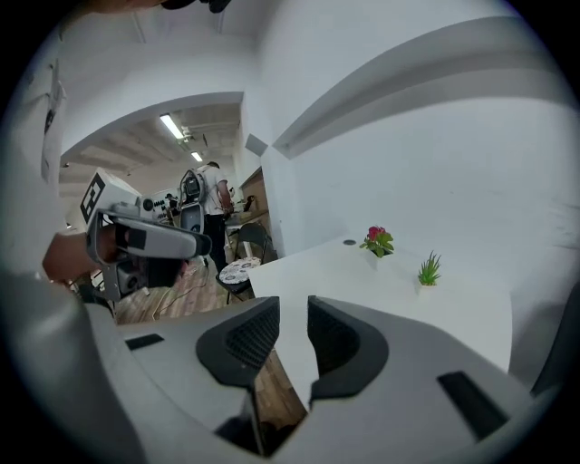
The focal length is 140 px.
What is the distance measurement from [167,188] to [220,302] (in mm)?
4945

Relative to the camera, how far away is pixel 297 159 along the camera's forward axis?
3.496ft

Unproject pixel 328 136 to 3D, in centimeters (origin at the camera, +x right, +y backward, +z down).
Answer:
(20.8, -68.8, -54.4)

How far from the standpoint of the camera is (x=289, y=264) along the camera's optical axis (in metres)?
0.56

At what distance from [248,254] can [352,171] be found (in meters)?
1.45

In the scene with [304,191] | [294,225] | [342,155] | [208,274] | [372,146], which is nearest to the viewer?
[372,146]

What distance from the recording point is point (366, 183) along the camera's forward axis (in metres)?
0.58

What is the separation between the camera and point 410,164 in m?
0.37

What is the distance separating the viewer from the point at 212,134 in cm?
281.1

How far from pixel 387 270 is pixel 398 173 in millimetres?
368

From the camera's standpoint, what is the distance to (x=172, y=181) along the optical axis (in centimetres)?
376.3

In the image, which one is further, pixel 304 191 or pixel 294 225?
pixel 294 225

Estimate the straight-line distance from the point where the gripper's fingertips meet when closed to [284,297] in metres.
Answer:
0.32

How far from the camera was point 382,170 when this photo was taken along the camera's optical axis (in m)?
0.49

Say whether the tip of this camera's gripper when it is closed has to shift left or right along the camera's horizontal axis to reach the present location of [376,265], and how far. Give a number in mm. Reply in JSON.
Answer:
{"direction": "right", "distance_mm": 314}

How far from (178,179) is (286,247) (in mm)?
4996

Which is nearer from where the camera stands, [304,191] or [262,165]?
[304,191]

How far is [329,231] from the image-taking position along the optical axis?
95.7 centimetres

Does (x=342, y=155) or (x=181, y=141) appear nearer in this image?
(x=342, y=155)

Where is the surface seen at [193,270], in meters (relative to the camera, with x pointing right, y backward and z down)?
(-1.647, -1.953, 0.667)

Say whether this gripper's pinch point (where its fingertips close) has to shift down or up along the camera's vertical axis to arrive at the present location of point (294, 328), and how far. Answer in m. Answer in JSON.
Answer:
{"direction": "down", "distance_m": 0.179}

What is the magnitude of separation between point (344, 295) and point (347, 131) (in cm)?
71.8

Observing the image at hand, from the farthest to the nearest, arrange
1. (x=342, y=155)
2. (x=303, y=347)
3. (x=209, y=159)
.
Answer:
(x=209, y=159)
(x=342, y=155)
(x=303, y=347)

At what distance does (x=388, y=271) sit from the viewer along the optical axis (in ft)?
1.34

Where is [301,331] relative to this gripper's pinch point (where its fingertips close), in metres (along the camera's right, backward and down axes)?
(0.028, -0.169, 0.180)

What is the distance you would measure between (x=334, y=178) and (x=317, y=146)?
0.25 meters

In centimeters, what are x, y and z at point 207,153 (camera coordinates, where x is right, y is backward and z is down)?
(-291.9, -389.8, -263.8)
